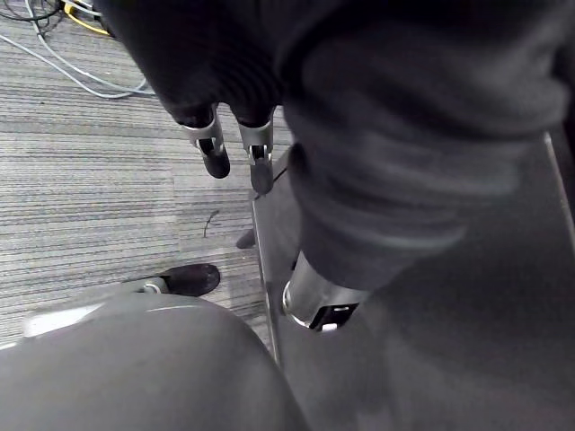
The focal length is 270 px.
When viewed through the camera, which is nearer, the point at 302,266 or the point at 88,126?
the point at 302,266

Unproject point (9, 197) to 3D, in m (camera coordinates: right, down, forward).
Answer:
(-0.502, -0.048, 0.472)

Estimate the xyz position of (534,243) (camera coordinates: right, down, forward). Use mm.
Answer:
(94, 7, 107)

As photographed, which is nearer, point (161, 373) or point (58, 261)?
point (161, 373)

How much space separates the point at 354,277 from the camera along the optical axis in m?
0.09

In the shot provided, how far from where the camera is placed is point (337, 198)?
0.231 ft

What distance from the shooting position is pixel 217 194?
605mm

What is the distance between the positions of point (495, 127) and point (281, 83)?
0.05m

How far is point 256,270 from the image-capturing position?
0.61 m

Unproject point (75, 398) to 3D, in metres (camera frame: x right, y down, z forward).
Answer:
(-0.080, 0.063, 0.098)

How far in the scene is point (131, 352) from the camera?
5.03 inches

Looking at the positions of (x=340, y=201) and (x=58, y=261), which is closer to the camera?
(x=340, y=201)

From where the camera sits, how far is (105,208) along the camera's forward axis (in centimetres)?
52.3

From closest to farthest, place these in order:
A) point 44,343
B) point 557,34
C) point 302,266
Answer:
point 557,34, point 302,266, point 44,343

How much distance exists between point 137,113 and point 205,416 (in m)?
0.63

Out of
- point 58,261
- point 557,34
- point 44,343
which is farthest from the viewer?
point 58,261

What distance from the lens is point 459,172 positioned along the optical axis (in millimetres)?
61

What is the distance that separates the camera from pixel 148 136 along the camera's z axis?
569 millimetres

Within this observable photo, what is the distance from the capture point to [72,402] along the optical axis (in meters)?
0.10

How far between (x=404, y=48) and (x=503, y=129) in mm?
28

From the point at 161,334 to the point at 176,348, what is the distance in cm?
1.6

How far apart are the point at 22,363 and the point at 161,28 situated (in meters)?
0.15

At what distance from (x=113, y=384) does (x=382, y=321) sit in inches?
6.33
